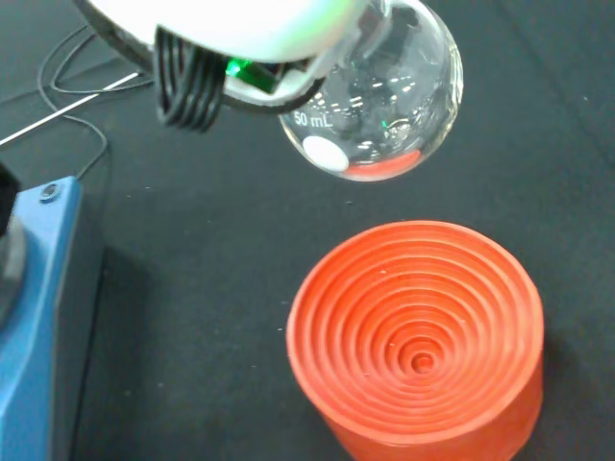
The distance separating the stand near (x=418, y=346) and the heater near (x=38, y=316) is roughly 6.8 inches.
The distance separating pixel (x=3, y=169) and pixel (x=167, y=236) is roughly 4.9 inches.
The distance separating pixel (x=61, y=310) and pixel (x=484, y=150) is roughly 9.6 inches.
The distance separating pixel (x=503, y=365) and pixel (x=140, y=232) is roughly 9.6 inches.
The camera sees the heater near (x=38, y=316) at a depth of 10.7 inches.
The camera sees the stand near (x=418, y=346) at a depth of 10.1 inches.
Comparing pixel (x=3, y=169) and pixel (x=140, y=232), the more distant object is pixel (x=140, y=232).
